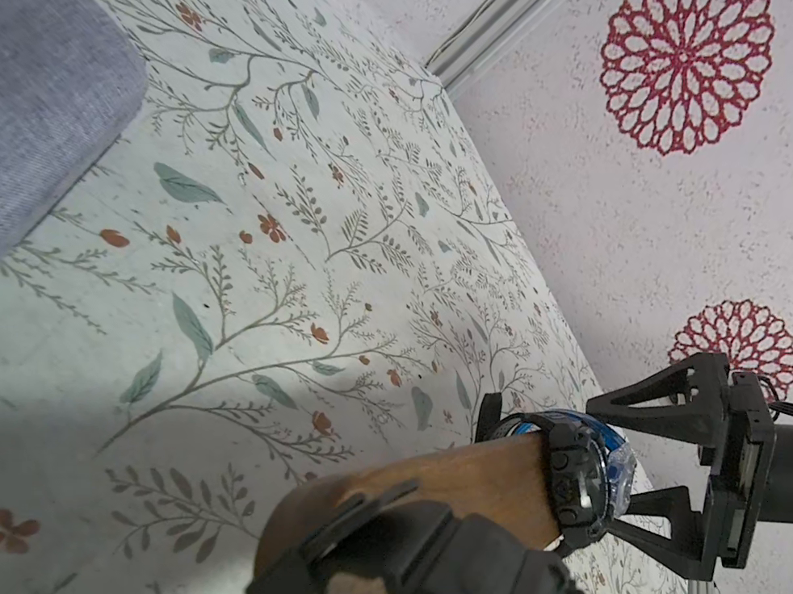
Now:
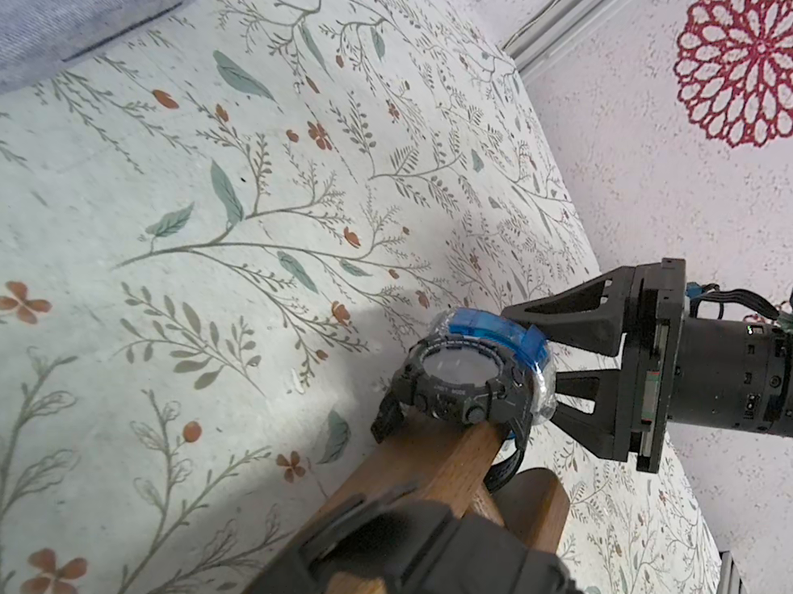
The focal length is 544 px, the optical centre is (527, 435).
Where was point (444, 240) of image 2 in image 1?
[405, 304]
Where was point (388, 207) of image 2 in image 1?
[347, 286]
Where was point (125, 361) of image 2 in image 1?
[124, 558]
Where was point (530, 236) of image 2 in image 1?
[481, 272]
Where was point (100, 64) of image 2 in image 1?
[43, 220]
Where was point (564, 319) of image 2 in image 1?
moved
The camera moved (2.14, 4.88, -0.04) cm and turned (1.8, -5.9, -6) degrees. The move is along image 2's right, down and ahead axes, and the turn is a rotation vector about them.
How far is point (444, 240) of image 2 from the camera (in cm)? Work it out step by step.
Same point in image 1: (405, 304)
Lens distortion: small, but non-square pixels can throw off triangulation
Depth: about 35.6 cm
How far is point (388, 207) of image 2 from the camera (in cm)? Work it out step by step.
Same point in image 1: (347, 286)
Lens distortion: small, but non-square pixels can throw off triangulation
Depth: about 31.5 cm
